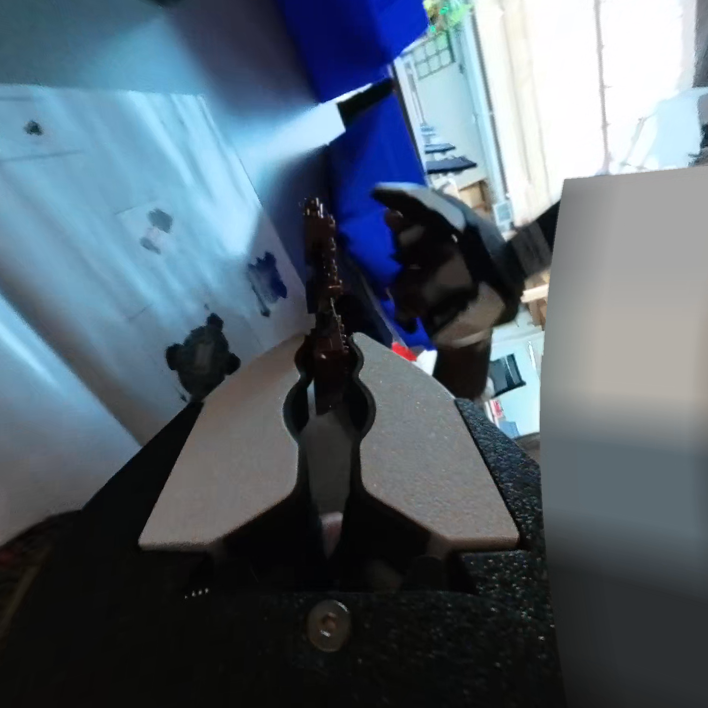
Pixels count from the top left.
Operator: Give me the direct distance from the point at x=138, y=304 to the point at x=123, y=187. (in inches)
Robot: 2.0
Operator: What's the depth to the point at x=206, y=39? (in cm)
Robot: 25.9
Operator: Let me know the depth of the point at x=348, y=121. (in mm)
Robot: 746
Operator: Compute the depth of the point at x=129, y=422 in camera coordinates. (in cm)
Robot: 12.4
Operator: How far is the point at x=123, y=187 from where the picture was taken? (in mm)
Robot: 150
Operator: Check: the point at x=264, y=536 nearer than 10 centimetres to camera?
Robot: Yep
